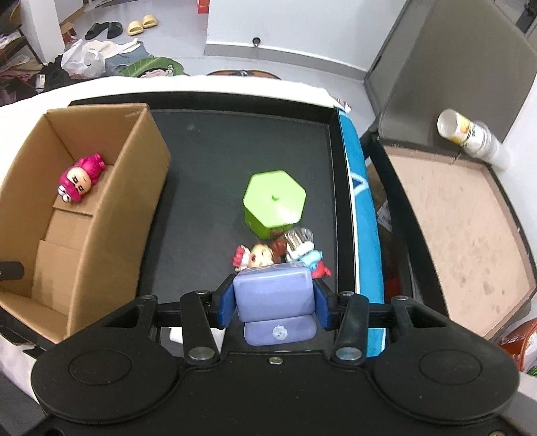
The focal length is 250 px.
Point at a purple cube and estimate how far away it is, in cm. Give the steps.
Pixel: (278, 291)
Endpoints: (235, 297), (312, 286)
Size in pixels = sqrt((312 - 235)^2 + (297 - 286)^2) = 78 px
True size ≈ 3.8 cm
Distance = focal length * true size / size in pixels = 250 * 3.8 / 78 = 12.2 cm
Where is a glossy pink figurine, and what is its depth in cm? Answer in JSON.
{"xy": [77, 180], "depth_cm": 20.1}
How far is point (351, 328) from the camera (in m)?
0.069
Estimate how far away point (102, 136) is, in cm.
20.6
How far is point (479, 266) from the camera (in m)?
0.318
